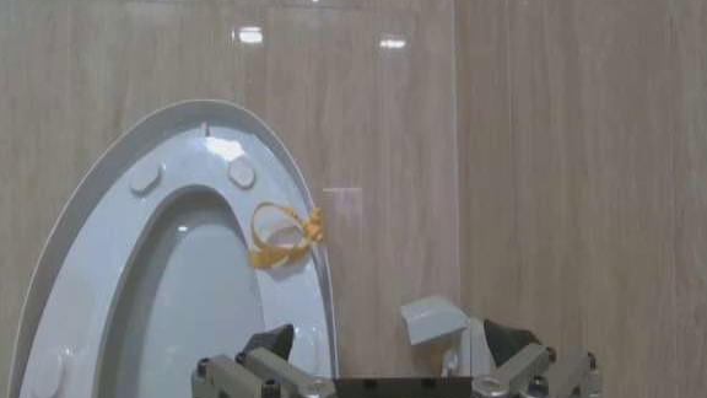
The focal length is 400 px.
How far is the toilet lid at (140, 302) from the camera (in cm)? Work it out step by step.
True size ~ 36.8 cm
Opposite edges: (26, 302), (330, 302)
Size in pixels = 330 - 26 = 304 px
Depth = focal length * true size / size in pixels = 400 * 36.8 / 304 = 48.4 cm
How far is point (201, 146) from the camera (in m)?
0.574
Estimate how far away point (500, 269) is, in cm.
76.1
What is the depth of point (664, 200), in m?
0.391
